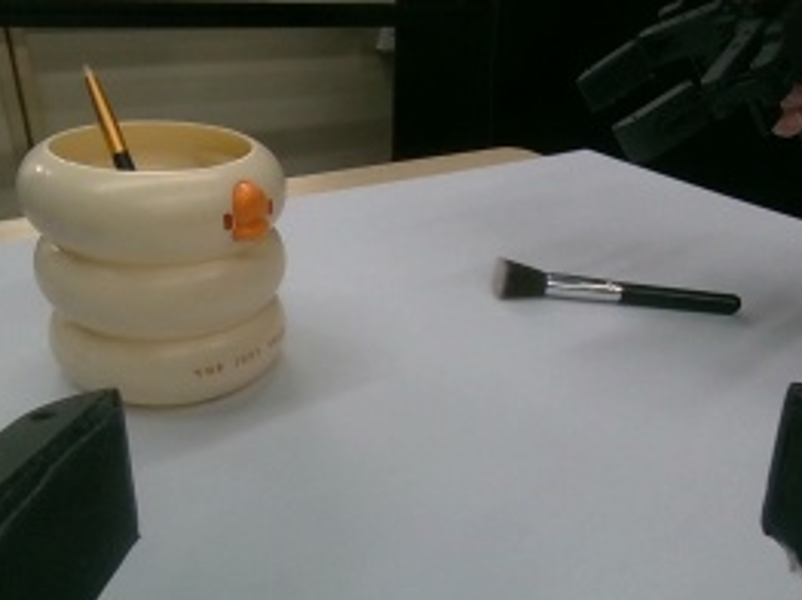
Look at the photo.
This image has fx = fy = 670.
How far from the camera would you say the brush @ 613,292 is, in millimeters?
I'd say 395 mm.

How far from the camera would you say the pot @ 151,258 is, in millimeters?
I'd say 241 mm.

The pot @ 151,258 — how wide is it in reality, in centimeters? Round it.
Probably around 10 cm.

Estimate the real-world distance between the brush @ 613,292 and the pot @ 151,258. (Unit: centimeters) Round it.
~27 cm

